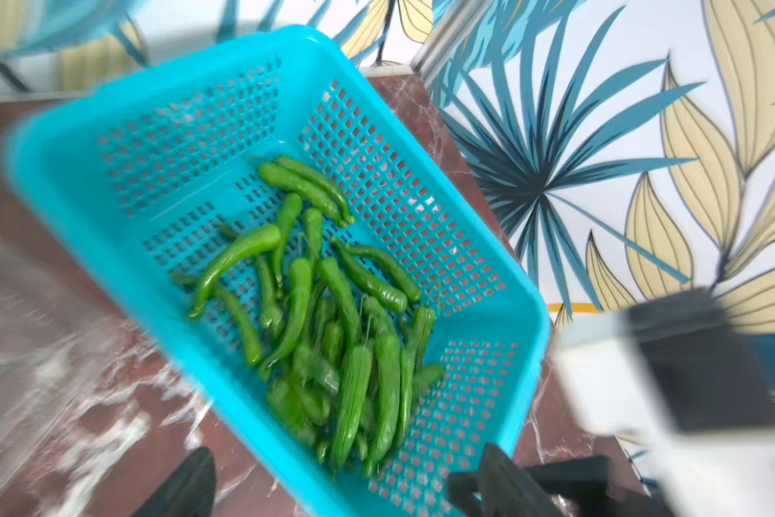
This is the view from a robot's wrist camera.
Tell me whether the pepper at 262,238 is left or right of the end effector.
Left.

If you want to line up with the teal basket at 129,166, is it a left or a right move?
Left.

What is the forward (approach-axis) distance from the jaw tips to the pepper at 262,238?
9.0 inches.

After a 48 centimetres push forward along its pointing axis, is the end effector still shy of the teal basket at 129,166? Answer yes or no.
No.

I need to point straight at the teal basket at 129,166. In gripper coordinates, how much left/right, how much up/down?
6.2 inches to the left, then 1.4 inches up.

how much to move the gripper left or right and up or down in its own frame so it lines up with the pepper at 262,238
3.0 inches to the left, then 1.3 inches down.

